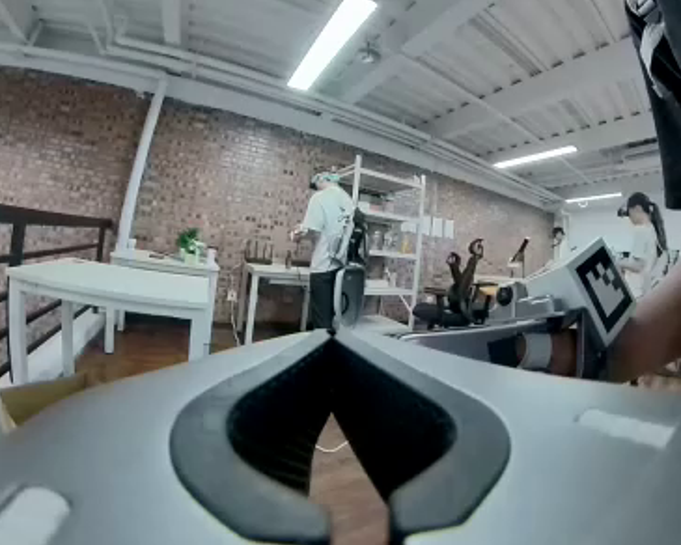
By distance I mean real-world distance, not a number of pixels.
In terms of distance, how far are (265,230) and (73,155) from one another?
2027 millimetres

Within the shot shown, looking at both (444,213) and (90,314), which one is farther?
(444,213)

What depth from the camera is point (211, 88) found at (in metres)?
2.242

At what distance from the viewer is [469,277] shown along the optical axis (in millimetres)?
2438

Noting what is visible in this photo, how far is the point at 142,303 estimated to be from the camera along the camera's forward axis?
2.820ft

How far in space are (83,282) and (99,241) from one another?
167.3 centimetres

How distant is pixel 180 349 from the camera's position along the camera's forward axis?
1.940 m

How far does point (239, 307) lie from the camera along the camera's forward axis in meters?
2.701

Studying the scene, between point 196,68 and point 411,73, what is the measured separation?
2071 millimetres

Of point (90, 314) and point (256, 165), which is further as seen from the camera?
point (256, 165)

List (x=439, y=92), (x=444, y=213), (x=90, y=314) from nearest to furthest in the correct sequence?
(x=90, y=314) < (x=439, y=92) < (x=444, y=213)

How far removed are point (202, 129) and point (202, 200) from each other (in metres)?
0.721

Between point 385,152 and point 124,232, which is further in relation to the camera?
point 385,152

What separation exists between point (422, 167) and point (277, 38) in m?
2.441

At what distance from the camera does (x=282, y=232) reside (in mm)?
2859

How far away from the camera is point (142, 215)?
7.323ft

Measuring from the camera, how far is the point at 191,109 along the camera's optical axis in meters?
2.242

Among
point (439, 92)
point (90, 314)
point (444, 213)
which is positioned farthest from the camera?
point (444, 213)

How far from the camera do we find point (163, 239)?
92.59 inches

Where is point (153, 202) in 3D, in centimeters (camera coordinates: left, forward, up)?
(173.9, 225.6, 58.0)

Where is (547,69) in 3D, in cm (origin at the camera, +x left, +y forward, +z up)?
(-206.0, 191.3, 180.4)

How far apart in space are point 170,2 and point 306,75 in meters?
1.237

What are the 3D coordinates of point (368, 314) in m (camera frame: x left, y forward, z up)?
(-0.324, 3.348, -0.493)
